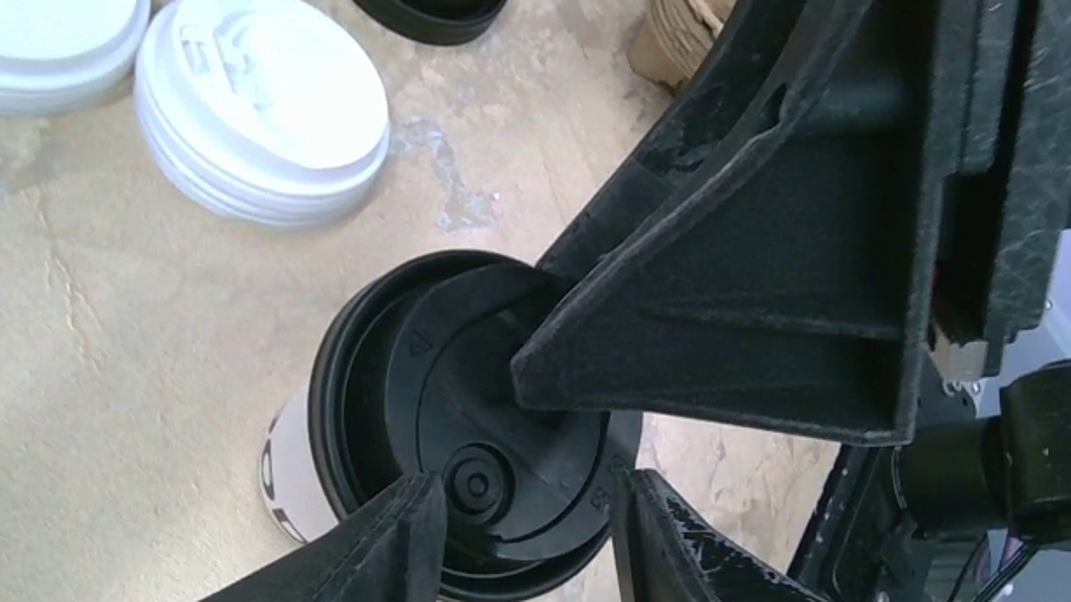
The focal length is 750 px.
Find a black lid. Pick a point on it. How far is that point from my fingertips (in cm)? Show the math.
Where the fingertips would meet: at (531, 486), depth ≈ 14.8 cm
Black lid: at (414, 409), depth ≈ 16.2 cm
Ahead = object depth − fingertip depth = 16.2 − 14.8 = 1.4 cm
Right of the fingertips ≈ -2.6 cm
Down from the fingertips ≈ -1.4 cm
Straight-line distance = √(ahead² + right² + down²) = √(1.4² + (-2.6)² + (-1.4)²) = 3.3 cm
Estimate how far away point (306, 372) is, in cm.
27.4
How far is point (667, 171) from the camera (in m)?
0.181
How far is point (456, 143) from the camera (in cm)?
33.6
